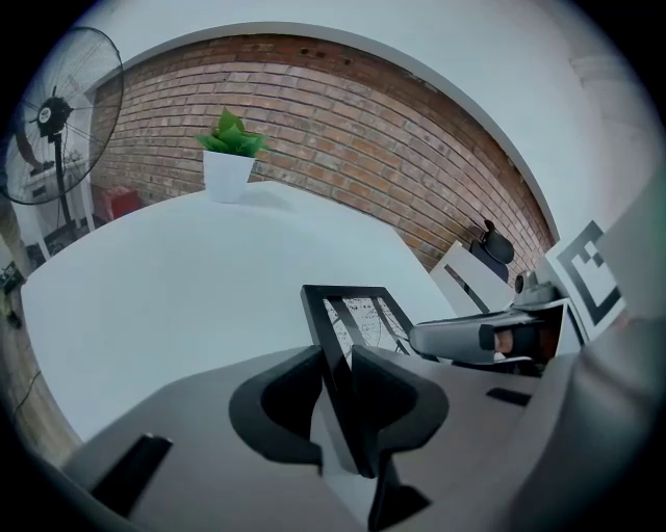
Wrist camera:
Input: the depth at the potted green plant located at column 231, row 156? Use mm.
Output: 207 millimeters
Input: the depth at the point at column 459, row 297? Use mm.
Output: 508 millimeters
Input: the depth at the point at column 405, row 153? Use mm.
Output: 552 millimeters
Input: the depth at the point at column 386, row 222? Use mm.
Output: 720 millimeters
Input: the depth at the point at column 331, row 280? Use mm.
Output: 207 millimeters
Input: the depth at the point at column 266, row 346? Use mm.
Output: 108 millimeters
